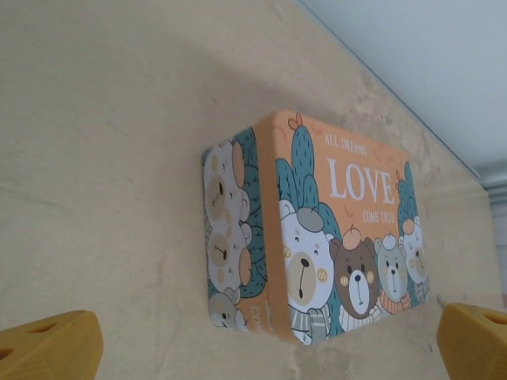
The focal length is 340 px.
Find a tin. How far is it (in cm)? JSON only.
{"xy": [336, 226], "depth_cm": 20.7}
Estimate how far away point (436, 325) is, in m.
0.449
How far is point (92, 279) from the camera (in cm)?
17.6
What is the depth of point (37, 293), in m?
0.159
